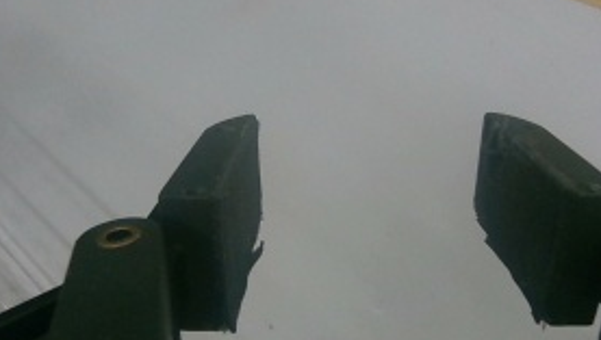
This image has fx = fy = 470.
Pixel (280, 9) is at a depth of 0.320 m.
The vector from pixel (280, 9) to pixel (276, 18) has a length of 0.009 m.
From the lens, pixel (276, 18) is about 0.315 m away.
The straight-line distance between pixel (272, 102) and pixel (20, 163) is 0.139 m.
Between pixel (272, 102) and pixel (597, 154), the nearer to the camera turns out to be pixel (597, 154).
